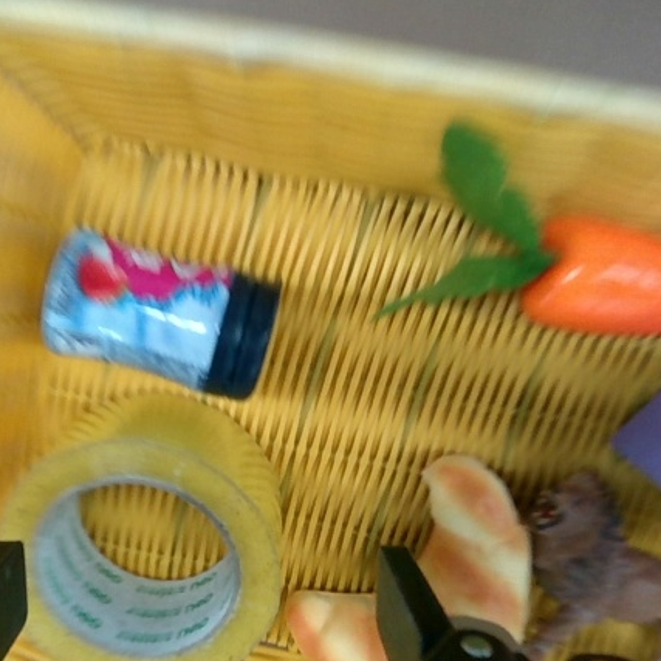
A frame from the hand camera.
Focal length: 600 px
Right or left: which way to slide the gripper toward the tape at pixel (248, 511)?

Right.

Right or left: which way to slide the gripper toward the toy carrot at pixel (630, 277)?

Right.

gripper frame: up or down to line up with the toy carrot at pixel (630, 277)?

Up.

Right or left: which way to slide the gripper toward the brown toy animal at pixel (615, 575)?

Right.

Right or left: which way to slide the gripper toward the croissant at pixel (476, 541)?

Right.

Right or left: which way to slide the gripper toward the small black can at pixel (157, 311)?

Left.

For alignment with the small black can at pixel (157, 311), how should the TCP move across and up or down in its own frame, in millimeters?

Left 20mm, then up 65mm.

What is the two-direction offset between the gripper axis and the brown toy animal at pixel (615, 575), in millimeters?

Right 159mm, then down 42mm.

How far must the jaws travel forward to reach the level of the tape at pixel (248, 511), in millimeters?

54mm.

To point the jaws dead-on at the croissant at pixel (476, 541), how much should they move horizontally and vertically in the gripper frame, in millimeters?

Right 103mm, then down 29mm.

